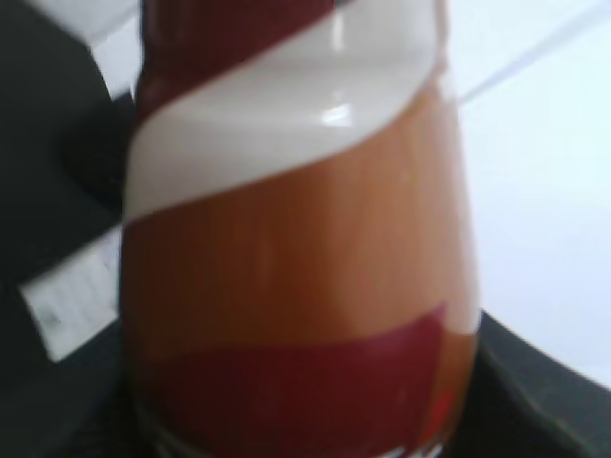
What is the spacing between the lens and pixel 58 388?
0.069m
